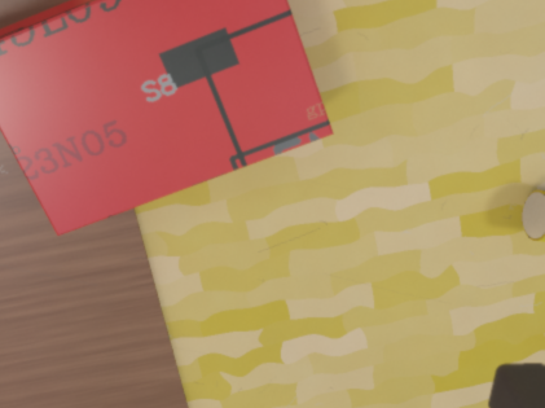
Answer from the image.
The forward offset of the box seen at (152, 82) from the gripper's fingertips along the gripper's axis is 11.6 centimetres.
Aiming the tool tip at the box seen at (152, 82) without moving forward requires 0.3 centimetres left and 1.0 centimetres up.
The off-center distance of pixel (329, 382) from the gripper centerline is 6.7 centimetres right.
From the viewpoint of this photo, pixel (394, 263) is 26.7 centimetres away.
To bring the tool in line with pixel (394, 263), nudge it right.
